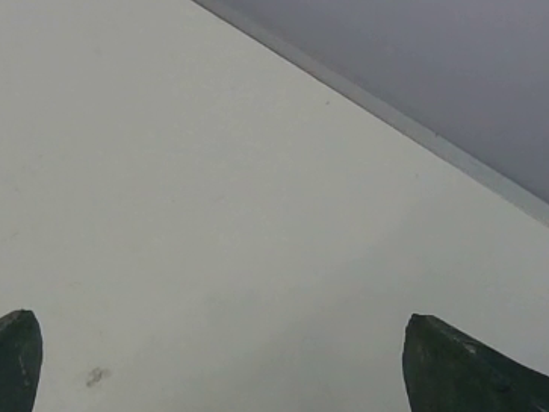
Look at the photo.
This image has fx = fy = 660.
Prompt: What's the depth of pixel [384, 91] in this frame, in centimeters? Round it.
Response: 38cm, roughly.

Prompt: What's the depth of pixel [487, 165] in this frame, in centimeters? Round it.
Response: 33cm, roughly.

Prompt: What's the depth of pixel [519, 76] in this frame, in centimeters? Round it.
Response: 30cm, roughly.

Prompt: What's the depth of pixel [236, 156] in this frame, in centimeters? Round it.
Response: 33cm, roughly.

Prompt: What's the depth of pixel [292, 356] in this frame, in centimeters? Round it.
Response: 26cm, roughly.

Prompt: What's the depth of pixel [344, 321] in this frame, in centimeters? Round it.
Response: 26cm, roughly.

